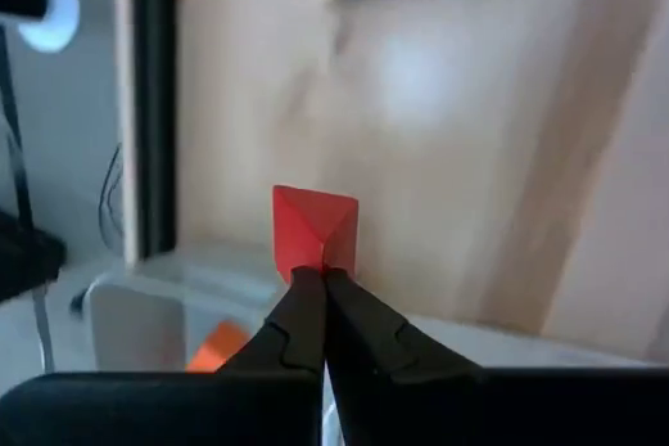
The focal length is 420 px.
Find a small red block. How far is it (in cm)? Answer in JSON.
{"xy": [315, 228], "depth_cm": 11.1}
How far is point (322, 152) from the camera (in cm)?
23.2
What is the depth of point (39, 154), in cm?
152.8
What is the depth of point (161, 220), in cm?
27.5
